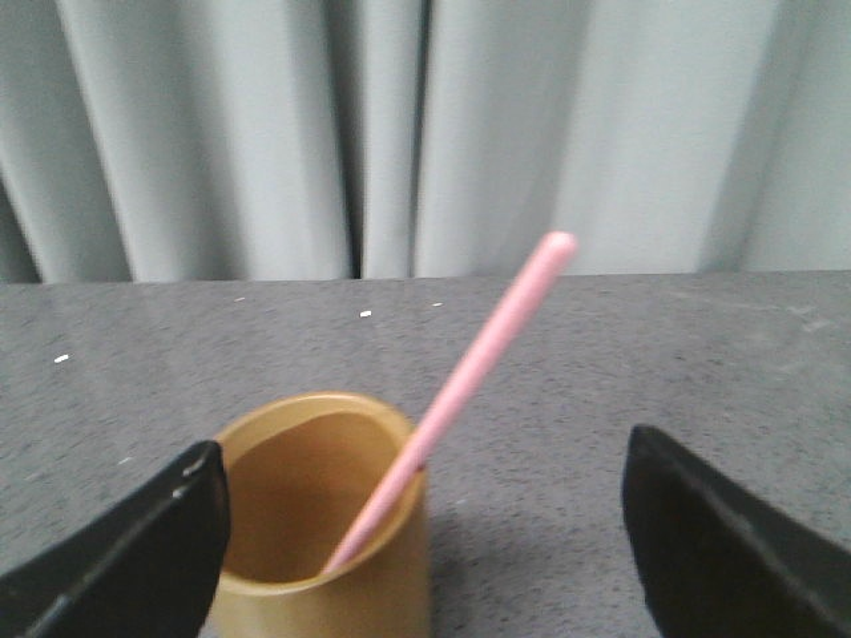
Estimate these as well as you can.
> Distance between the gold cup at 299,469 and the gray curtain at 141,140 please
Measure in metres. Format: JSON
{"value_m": 0.350}
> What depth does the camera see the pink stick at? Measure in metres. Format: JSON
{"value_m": 0.179}
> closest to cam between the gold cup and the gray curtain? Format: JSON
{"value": "gold cup"}
